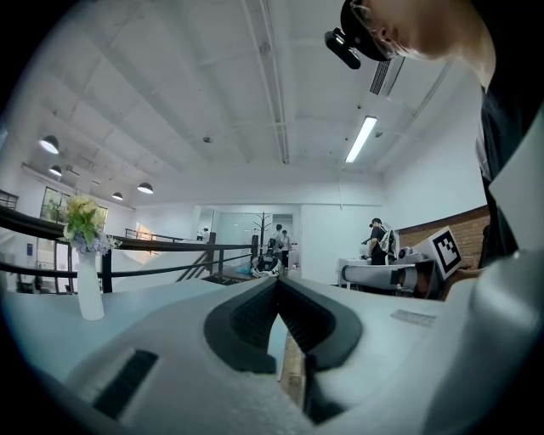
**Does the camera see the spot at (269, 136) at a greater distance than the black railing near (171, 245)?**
yep

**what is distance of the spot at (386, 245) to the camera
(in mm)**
1934 mm

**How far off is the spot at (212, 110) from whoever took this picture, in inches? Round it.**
83 in

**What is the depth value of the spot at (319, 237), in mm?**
3217 mm

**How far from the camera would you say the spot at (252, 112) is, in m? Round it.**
2.25 m

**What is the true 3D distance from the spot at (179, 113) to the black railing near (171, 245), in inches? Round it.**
123 in

